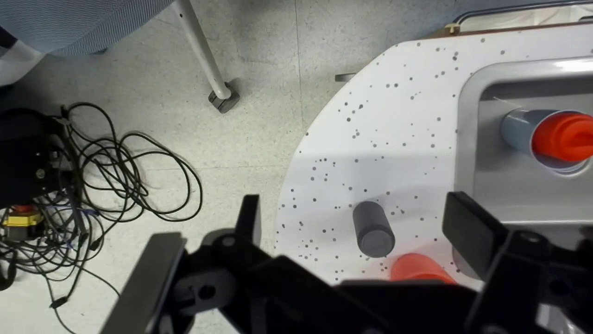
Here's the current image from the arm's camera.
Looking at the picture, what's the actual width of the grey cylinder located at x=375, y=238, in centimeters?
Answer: 2.5 centimeters
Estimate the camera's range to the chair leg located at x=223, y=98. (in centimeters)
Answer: 79.1 centimeters
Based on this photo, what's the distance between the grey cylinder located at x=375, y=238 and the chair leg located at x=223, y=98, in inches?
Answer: 24.5 inches
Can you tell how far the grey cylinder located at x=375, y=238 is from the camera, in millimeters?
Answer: 252 millimeters
